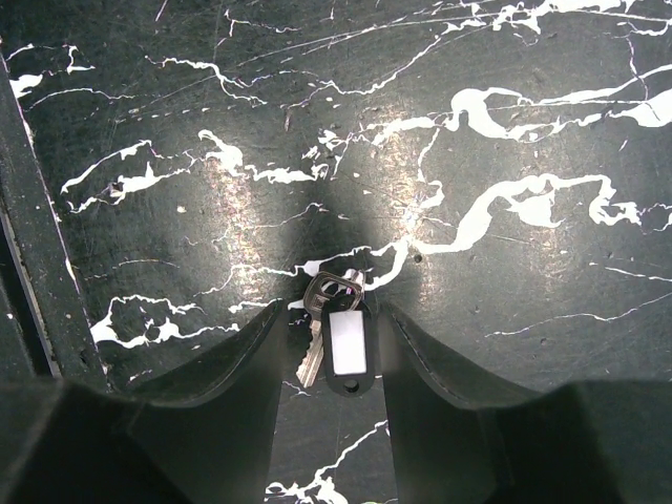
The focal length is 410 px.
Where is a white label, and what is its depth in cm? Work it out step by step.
Pixel: (349, 349)
Edges: (332, 344), (364, 341)
Size in pixels = √((364 - 332)² + (344 - 341)²) = 32 px
True size ≈ 1.4 cm
Distance from the camera = focal length · true size / size in pixels = 410 · 1.4 / 32 = 17.9 cm
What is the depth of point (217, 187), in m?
0.170
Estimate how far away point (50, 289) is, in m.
0.183
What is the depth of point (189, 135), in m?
0.167
